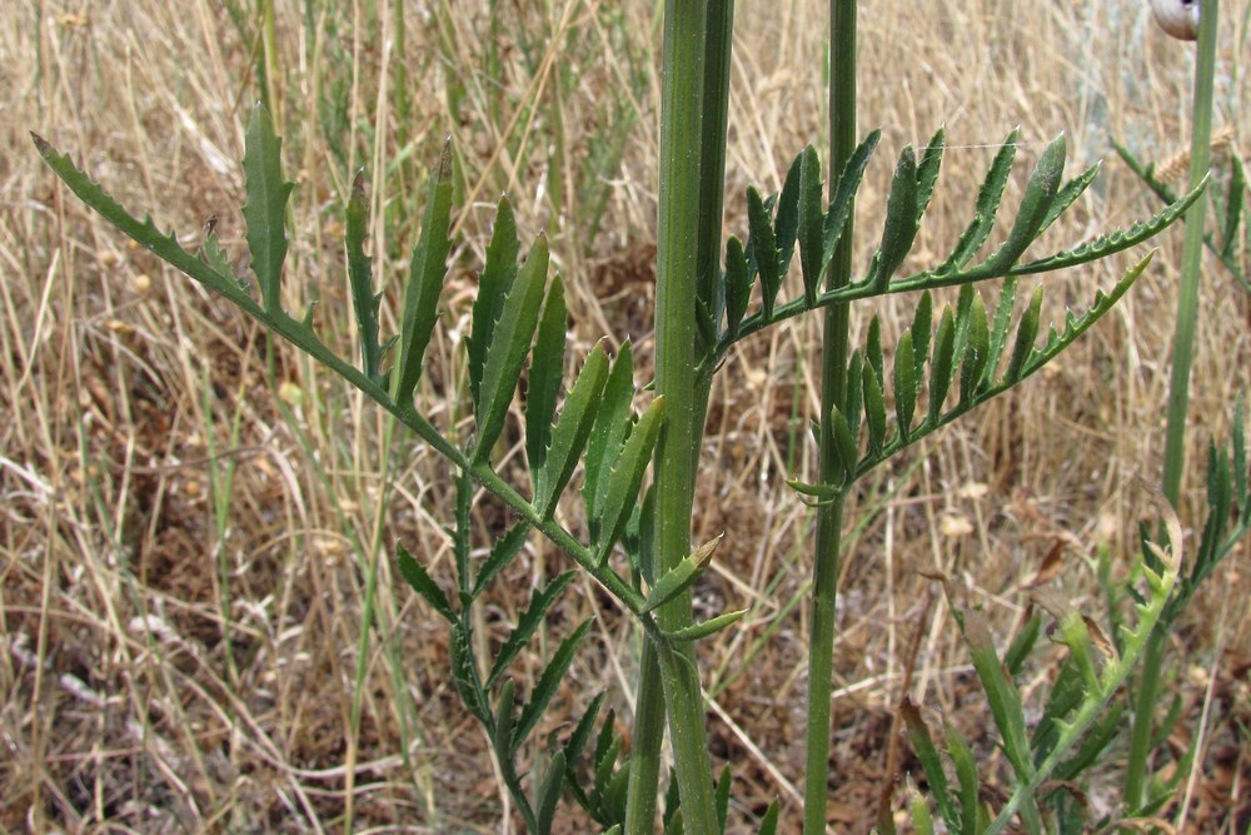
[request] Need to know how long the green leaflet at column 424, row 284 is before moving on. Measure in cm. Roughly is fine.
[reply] 4 cm
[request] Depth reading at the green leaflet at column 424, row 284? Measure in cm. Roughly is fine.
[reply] 26 cm
